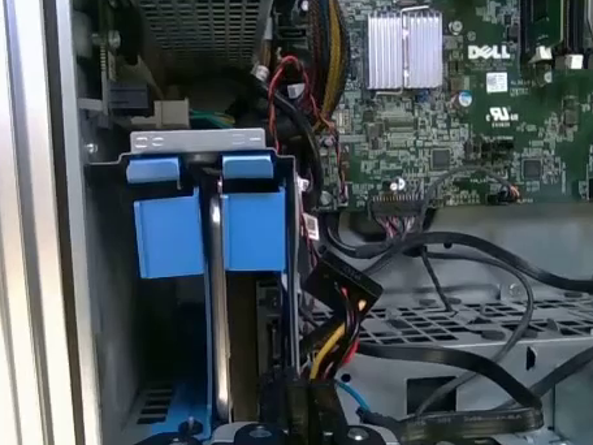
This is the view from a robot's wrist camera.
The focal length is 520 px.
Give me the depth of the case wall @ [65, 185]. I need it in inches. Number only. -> 6.0
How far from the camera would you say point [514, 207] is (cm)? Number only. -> 34.5
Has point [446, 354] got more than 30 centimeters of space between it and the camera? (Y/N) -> N.
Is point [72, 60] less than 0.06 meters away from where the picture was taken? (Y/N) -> N.
